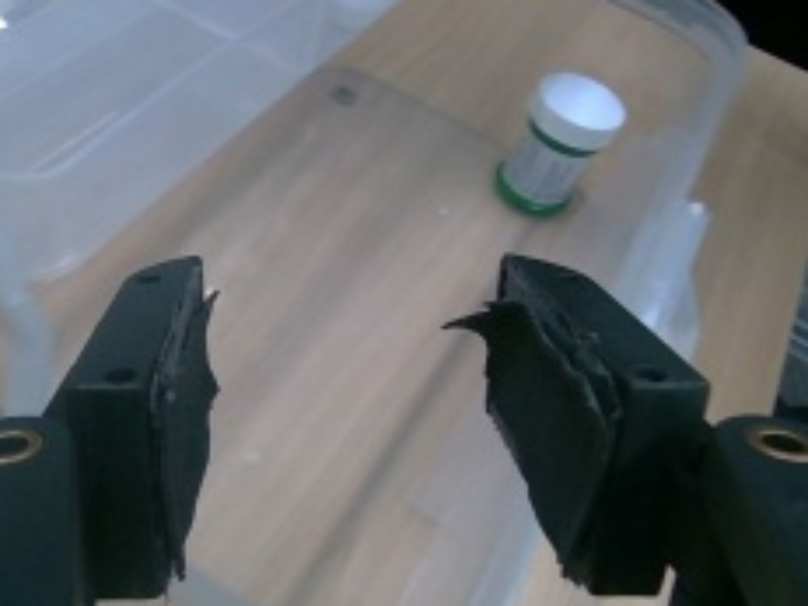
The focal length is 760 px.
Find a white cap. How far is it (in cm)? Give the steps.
Location: (578, 113)
Edge pixels: (535, 97), (618, 125)
Size in the image = √((618 − 535)² + (125 − 97)²) = 88 px
Physical size ≈ 3.9 cm
Distance from the camera = focal length × physical size / size in the image = 760 × 3.9 / 88 = 33.7 cm
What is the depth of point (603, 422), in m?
0.080
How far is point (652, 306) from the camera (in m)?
0.210
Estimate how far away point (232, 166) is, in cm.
35.7
